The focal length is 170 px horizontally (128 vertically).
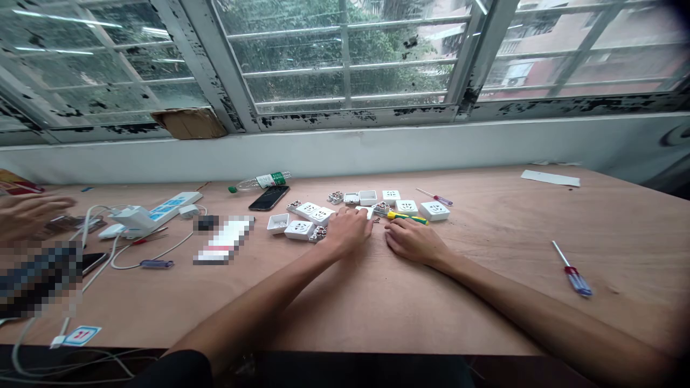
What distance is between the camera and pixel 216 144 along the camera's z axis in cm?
63.9

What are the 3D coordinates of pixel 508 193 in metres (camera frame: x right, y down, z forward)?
(0.487, -0.007, 0.503)

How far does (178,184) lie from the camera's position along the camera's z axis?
74.4 cm

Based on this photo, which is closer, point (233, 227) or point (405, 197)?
point (233, 227)

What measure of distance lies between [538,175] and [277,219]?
87.6cm

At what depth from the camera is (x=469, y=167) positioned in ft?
2.210

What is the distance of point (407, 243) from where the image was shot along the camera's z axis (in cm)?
31.5

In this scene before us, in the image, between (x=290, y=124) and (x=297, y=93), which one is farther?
(x=290, y=124)

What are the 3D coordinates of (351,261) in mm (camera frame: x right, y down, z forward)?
(14, 180, 344)

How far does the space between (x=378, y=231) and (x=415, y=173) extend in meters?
0.395

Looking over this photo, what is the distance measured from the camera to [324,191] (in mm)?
588

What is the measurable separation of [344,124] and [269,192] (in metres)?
0.442

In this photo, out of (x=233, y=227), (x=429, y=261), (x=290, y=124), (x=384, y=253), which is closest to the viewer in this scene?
(x=429, y=261)

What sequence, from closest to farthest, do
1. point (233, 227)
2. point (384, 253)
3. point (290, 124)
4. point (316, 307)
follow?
point (316, 307), point (384, 253), point (233, 227), point (290, 124)

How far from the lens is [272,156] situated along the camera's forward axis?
26.10 inches

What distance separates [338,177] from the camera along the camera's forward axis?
68.1cm

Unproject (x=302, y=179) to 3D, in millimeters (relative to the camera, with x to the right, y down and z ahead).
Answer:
(-173, -81, 697)

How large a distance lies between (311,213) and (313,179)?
0.286 meters

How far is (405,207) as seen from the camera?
17.02 inches

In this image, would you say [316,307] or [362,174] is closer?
[316,307]

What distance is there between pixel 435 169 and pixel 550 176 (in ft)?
1.155

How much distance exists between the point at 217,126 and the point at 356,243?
0.729 metres

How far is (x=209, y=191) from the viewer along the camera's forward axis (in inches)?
26.49
